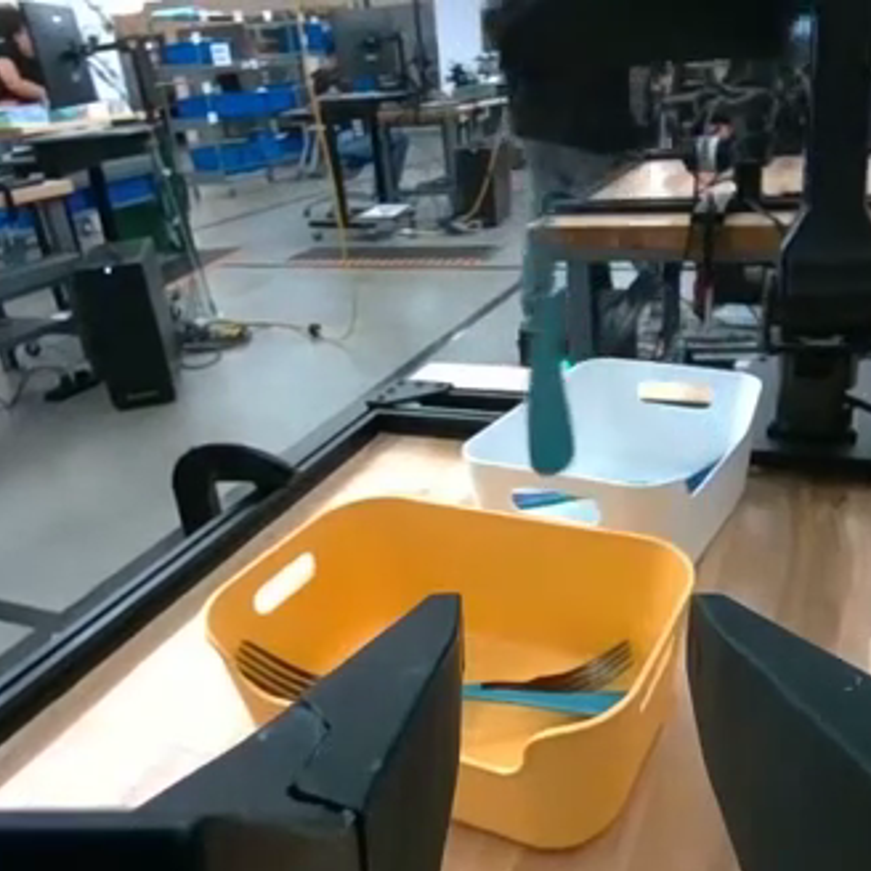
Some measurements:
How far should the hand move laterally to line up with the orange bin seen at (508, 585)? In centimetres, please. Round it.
1 centimetre to the left
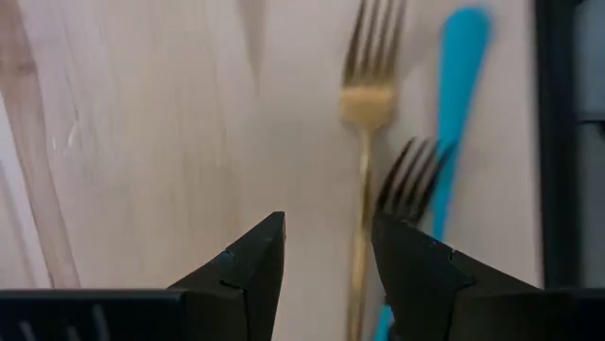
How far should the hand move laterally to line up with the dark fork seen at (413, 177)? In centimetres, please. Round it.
4 centimetres to the right
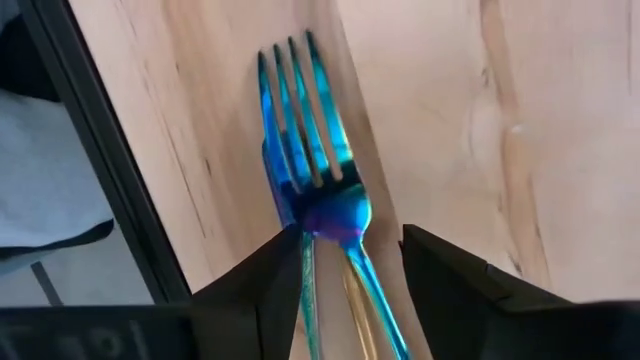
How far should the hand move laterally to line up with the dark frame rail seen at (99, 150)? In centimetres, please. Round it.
10 centimetres to the left
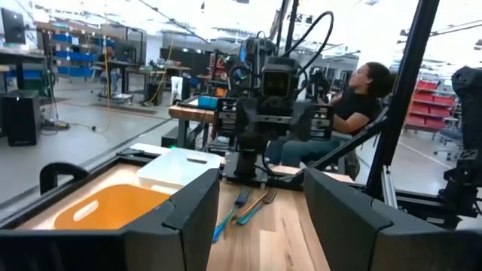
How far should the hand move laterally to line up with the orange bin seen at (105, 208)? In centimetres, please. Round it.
24 centimetres to the left
